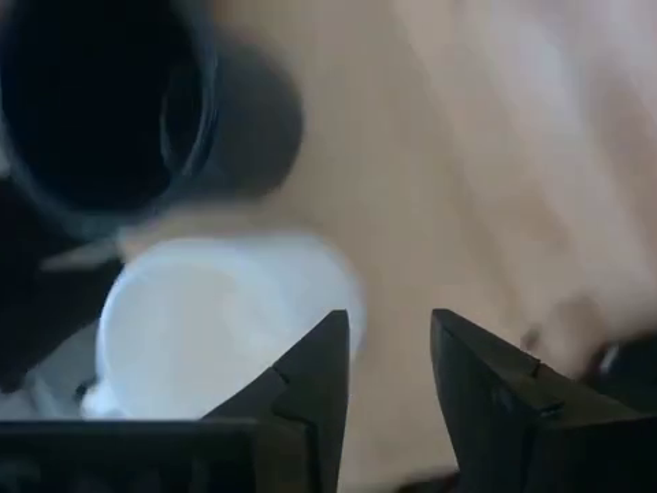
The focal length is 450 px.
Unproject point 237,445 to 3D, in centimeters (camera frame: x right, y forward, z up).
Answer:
(-0.7, 3.5, -1.6)

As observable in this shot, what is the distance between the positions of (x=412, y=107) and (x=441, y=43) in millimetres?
51

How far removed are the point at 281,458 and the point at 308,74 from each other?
371 mm

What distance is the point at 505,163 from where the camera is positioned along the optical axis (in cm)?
33.1

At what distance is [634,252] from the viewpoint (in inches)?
12.18

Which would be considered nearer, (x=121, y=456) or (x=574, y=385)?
(x=121, y=456)

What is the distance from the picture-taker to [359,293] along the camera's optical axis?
0.387 m

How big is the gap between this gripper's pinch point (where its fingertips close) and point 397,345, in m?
0.286

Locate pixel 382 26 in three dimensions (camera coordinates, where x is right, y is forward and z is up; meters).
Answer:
(0.043, 0.348, 0.174)

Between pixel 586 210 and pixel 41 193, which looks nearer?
pixel 41 193

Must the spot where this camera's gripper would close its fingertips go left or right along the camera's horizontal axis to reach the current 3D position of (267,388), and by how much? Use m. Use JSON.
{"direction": "left", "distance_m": 0.024}

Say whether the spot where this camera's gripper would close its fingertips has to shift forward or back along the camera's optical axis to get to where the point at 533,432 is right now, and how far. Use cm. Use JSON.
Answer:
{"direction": "back", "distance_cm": 5.3}

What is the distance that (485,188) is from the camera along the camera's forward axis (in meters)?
0.339

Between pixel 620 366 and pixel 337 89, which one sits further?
pixel 337 89

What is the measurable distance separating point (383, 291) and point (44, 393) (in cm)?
176.5

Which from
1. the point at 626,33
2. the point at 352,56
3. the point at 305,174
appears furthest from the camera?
the point at 305,174

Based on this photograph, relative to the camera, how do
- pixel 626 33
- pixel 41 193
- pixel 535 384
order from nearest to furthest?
pixel 535 384
pixel 41 193
pixel 626 33

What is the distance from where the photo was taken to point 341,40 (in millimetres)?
361

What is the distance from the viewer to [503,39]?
319mm

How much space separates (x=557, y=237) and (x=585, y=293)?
4.7 cm

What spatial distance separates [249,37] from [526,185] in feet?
0.865

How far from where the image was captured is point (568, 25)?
0.304 m

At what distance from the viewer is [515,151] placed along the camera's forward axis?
0.328m

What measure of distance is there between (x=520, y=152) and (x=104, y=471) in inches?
13.55

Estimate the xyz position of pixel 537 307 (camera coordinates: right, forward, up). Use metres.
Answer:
(0.163, 0.338, -0.048)

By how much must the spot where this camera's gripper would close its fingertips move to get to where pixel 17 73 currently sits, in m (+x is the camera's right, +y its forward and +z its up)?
(-0.144, 0.079, 0.091)

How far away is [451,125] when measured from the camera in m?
0.341
